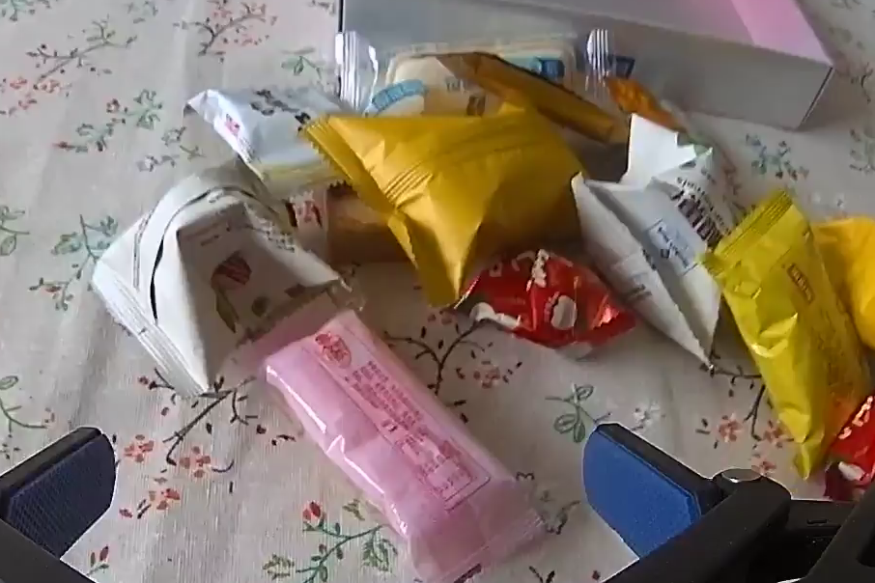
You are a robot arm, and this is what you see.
If this photo were rotated 90 degrees clockwise, would the white packet located at <207, 278> end up above or below the pink packet located at <459, 513>?
Answer:
above
If a robot asked for the item further left, in the camera's view, chose wrongly, which did it take, the white packet located at <207, 278> or the small red packet located at <540, 295>?
Answer:
the small red packet
If this photo were flipped upside down, would the pink packet located at <459, 513> appear below the small red packet located at <540, 295>?
Answer:
no
